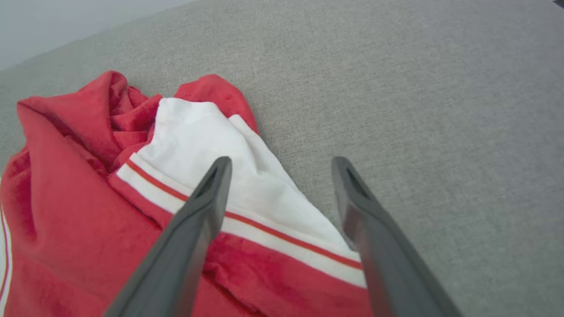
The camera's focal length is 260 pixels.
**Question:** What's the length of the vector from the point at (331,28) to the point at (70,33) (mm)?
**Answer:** 605

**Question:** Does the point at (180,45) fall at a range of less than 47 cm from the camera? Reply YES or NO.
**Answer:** YES

